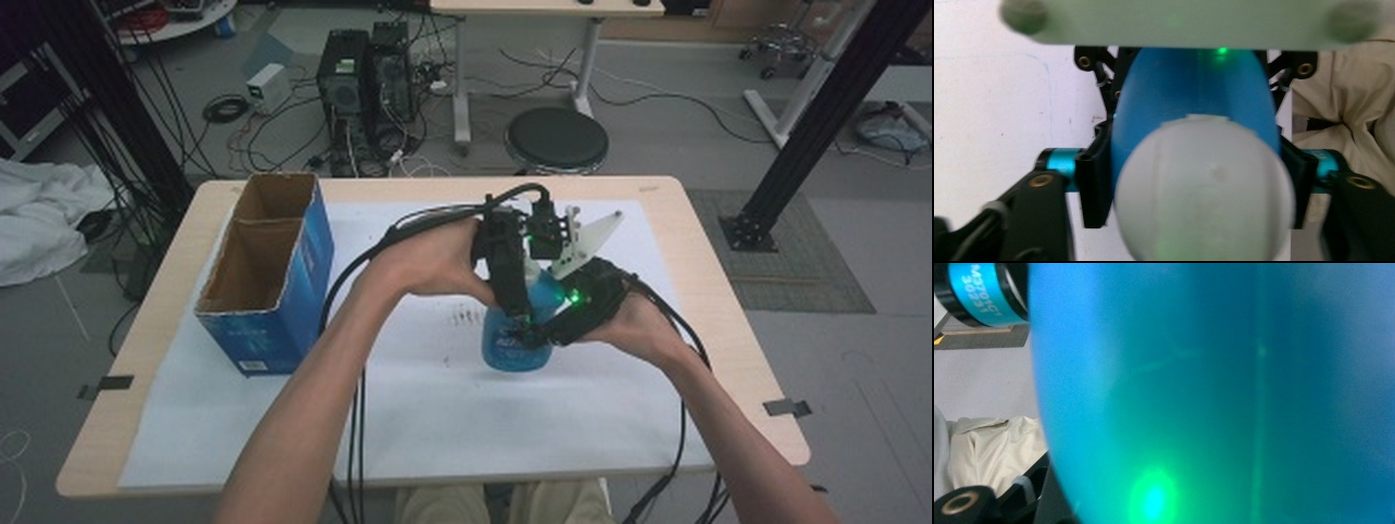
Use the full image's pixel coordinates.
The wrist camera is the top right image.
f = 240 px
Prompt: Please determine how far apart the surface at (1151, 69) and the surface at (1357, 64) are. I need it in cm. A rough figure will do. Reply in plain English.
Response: About 44 cm apart.

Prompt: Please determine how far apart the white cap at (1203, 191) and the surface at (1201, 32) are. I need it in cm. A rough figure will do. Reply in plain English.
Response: About 4 cm apart.

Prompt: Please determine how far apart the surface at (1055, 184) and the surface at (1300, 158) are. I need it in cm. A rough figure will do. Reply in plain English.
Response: About 8 cm apart.

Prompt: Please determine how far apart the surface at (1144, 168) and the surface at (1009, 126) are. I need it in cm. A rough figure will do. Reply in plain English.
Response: About 31 cm apart.

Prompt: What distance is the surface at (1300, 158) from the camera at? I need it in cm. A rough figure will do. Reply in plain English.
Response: The surface at (1300, 158) sits about 8 cm away.

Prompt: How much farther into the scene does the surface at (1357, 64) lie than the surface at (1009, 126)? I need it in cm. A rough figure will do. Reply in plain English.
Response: 7 cm more distance.

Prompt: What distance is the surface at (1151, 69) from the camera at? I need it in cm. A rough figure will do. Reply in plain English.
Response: It's 8 cm away.

